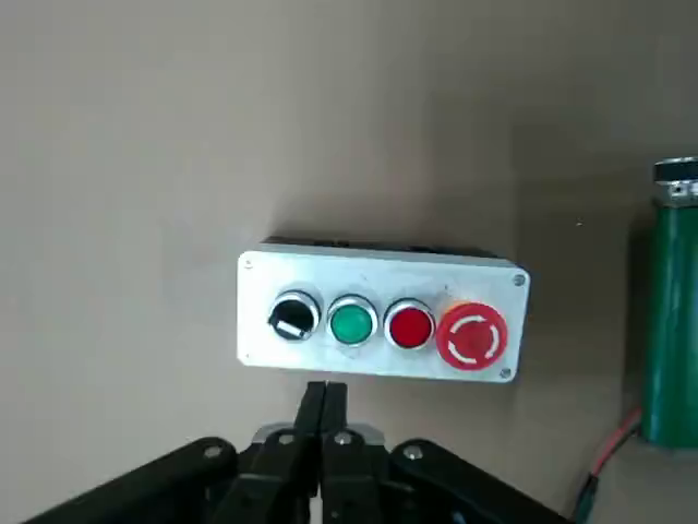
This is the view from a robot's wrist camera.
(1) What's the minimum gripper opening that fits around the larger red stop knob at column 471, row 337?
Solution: Roughly 3.9 cm
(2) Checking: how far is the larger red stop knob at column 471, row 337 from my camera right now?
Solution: Roughly 22.8 cm
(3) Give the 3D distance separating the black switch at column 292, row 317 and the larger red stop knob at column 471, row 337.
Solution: Roughly 9.9 cm
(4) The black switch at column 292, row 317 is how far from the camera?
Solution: Roughly 23.8 cm
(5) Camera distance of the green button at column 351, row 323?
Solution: Roughly 23.9 cm
